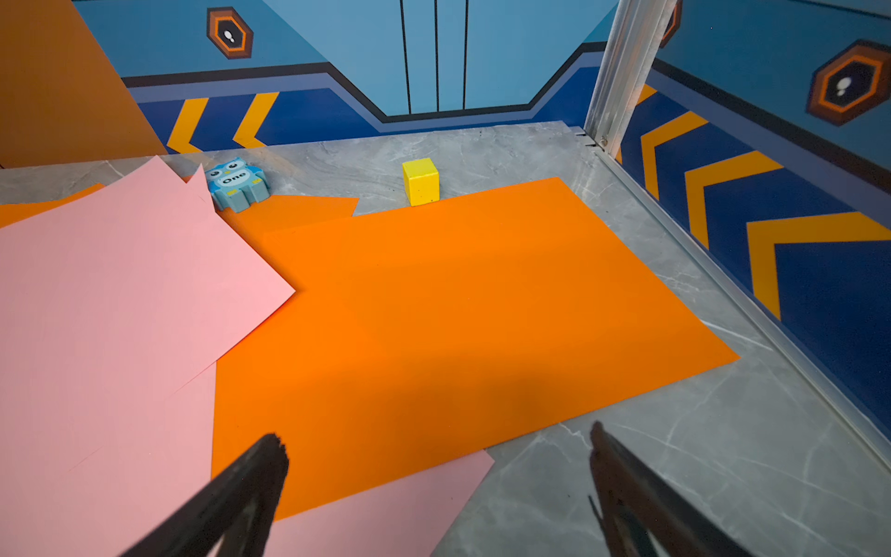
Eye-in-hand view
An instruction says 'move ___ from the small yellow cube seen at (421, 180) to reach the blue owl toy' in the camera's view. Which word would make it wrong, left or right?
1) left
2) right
2

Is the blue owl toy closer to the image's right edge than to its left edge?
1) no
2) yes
1

